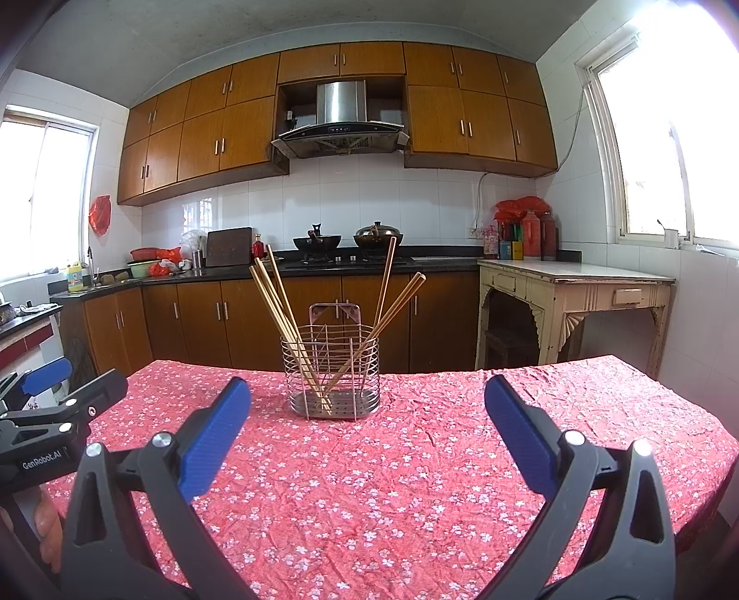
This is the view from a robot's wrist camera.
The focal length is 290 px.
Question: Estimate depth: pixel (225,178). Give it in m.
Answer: approximately 1.81 meters

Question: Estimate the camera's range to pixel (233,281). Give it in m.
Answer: approximately 1.56 meters

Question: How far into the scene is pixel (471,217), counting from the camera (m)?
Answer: approximately 2.00 meters

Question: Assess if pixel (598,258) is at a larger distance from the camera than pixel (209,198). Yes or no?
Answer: no

